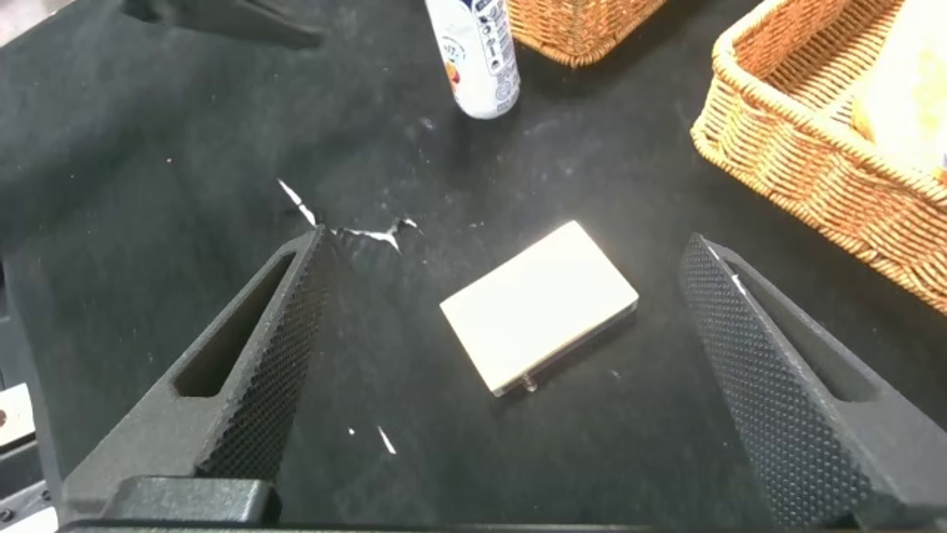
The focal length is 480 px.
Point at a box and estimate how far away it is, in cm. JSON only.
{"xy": [540, 308], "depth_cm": 27.3}
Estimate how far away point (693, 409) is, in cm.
24.8
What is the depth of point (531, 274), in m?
0.283
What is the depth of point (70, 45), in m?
0.547
